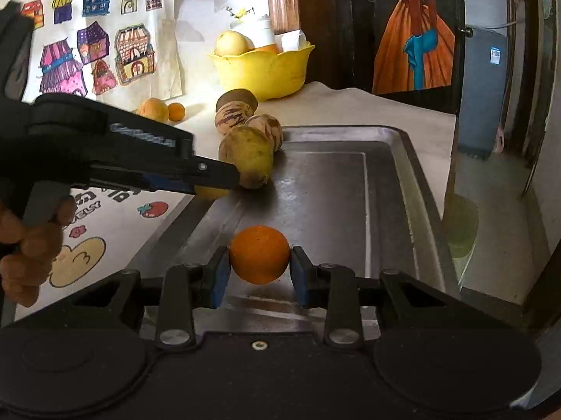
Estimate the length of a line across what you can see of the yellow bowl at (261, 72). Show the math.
True size ≈ 16.2 cm
Opposite edges: (219, 79), (306, 69)
Size in pixels = sqrt((306 - 219)^2 + (79 - 69)^2) = 88 px
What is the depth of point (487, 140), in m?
1.430
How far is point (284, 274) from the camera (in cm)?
17.0
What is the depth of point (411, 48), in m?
0.834
